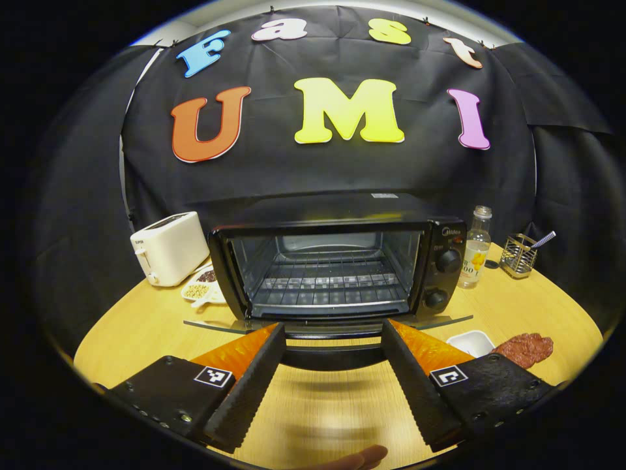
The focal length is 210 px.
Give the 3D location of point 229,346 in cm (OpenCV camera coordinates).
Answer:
(-5.2, 7.5, 10.1)

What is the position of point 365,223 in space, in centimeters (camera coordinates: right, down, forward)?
(5.5, -1.4, 21.4)

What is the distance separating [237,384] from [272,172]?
580mm

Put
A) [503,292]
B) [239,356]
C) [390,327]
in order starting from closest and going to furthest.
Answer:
[239,356]
[390,327]
[503,292]

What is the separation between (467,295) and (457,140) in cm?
55.9

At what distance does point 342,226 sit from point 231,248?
140 mm

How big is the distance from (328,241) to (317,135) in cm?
35.1

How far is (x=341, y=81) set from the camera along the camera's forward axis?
0.484m

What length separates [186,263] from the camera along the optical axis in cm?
45.5

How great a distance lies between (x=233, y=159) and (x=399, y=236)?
516 mm

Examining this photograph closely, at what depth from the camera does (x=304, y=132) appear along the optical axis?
53.3cm

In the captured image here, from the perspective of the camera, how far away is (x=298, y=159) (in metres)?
0.557

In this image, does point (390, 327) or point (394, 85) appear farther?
point (394, 85)

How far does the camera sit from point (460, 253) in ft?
0.686

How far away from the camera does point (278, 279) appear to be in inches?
14.05

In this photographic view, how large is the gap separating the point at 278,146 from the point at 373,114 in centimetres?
30.5

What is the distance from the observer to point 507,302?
24.3cm

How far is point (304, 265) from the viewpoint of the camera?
16.11 inches

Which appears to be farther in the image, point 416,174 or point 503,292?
point 416,174

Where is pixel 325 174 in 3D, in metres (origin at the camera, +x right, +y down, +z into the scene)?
(0.031, -0.194, 0.566)

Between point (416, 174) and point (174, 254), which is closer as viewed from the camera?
point (174, 254)

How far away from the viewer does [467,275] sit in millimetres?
311

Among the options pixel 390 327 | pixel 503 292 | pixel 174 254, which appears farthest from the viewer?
pixel 174 254
